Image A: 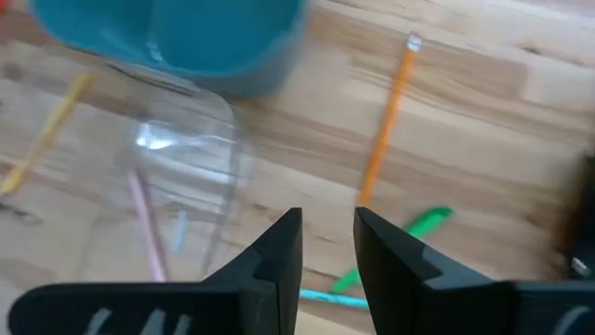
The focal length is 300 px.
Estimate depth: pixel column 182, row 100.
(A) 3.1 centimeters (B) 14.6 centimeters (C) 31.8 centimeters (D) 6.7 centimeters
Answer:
(C) 31.8 centimeters
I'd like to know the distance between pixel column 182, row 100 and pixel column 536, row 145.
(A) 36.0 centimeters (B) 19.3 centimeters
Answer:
(A) 36.0 centimeters
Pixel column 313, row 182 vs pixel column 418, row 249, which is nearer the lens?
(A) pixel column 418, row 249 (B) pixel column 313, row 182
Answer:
(A) pixel column 418, row 249
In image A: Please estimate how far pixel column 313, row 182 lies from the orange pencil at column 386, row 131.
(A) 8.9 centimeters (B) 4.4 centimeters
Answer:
(A) 8.9 centimeters
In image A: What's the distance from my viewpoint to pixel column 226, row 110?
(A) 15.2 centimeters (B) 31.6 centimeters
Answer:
(B) 31.6 centimeters
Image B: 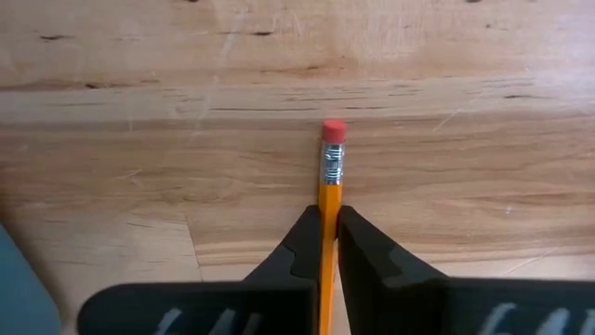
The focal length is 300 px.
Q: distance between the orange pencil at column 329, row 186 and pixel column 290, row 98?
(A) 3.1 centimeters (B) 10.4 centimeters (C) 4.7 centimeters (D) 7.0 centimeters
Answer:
(A) 3.1 centimeters
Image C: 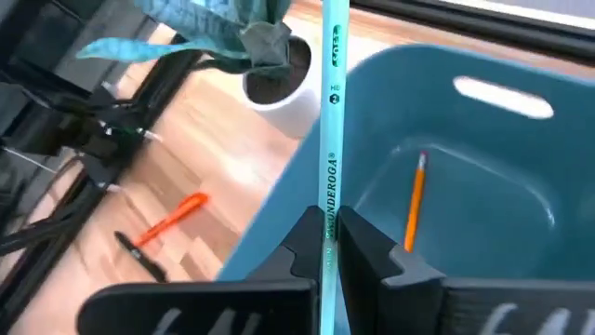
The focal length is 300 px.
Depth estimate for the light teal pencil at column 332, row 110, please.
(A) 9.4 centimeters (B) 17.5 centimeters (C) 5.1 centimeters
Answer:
(A) 9.4 centimeters
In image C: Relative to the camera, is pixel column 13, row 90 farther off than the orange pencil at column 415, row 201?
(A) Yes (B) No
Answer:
(A) Yes
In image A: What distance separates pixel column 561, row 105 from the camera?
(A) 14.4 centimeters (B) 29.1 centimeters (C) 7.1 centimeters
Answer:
(B) 29.1 centimeters
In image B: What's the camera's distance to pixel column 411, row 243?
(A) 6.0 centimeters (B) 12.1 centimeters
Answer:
(B) 12.1 centimeters
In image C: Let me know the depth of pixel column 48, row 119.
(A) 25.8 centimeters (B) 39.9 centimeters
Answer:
(B) 39.9 centimeters
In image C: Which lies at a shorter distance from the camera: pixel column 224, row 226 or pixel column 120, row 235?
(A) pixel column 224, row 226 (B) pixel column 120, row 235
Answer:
(A) pixel column 224, row 226
